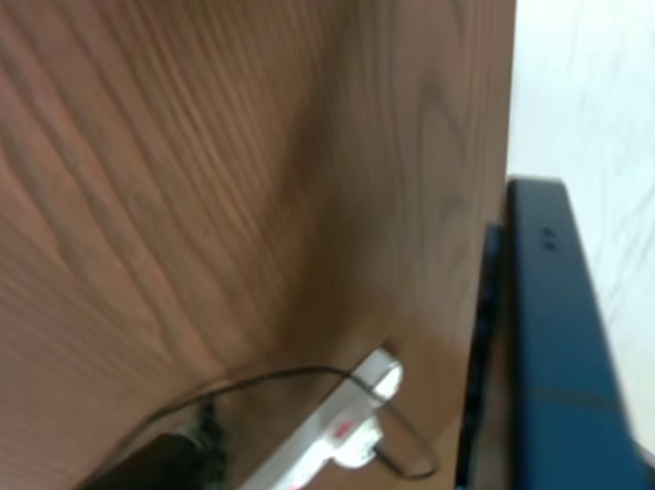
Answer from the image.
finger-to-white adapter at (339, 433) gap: 15.7 inches
